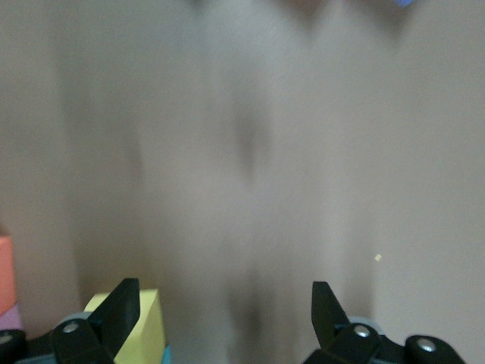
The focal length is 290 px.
Tapping the orange block at [7, 246] on its left edge sends it which way, toward the centre or away from the centre of the image? toward the centre
After rotating this photo by 180 degrees, is the orange block at [7, 246] to the left or right of the yellow block at [144, 346]? right
To drag a selection box from the center of the orange block at [7, 246] to the center of the yellow block at [144, 346] in top-origin pixel coordinates, would the y displacement be positive or negative? positive
If the yellow block at [144, 346] is dragged toward the purple block at [12, 316], which side of the yellow block at [144, 346] trails, left or right? right
If the photo were rotated 90 degrees clockwise, which would be further right: the orange block at [7, 246] or the purple block at [12, 316]? the orange block
